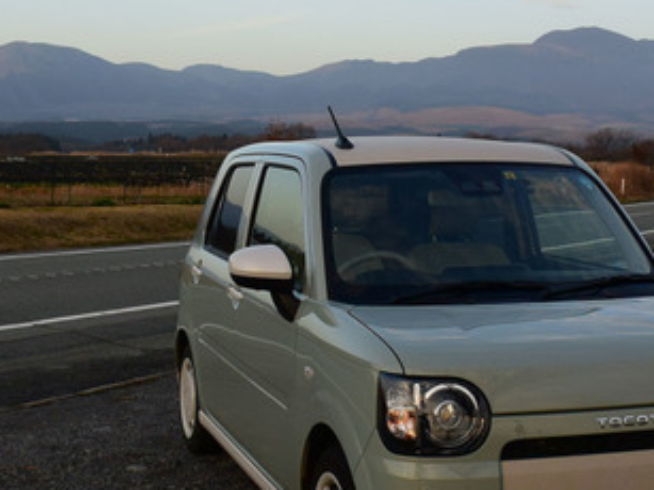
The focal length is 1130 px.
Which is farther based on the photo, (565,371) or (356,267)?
(356,267)

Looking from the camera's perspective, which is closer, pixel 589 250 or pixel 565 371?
pixel 565 371

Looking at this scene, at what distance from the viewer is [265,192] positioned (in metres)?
5.73

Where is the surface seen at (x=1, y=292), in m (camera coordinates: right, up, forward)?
(-4.12, -0.61, 14.60)

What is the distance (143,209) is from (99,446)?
2280 centimetres

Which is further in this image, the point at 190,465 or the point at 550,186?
the point at 190,465

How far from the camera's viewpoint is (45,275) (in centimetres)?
1654

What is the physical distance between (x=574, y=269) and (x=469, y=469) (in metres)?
1.64

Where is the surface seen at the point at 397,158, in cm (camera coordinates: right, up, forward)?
(33, 40, 527)

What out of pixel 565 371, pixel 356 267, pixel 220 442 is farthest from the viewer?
pixel 220 442

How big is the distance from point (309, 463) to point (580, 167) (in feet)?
7.04

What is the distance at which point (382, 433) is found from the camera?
3822 millimetres

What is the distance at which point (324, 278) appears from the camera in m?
4.73

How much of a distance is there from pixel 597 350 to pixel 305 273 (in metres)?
1.46

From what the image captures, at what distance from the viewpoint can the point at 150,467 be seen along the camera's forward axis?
6430 millimetres

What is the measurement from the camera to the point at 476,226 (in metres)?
5.14

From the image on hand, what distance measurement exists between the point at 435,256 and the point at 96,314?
27.5 feet

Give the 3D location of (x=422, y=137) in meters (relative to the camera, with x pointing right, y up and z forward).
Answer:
(0.49, 0.55, 5.79)

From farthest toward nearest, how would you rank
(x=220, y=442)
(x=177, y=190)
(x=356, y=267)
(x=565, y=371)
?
(x=177, y=190)
(x=220, y=442)
(x=356, y=267)
(x=565, y=371)

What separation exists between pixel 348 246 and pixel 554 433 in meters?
1.51

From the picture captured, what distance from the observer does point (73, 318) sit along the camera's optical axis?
12417mm

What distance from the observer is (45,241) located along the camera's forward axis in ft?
78.0

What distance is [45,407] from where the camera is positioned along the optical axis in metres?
7.95
